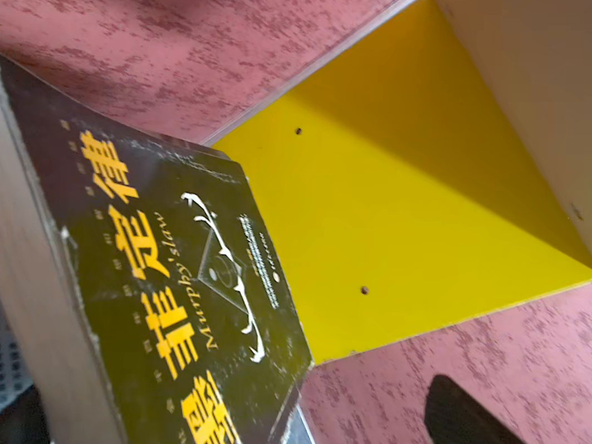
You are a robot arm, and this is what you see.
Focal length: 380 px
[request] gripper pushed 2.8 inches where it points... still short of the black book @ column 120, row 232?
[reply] No.
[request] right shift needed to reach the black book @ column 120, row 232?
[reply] No.
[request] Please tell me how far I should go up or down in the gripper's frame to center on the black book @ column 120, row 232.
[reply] Up 1.0 inches.
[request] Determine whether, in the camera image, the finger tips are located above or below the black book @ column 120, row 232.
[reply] Below.
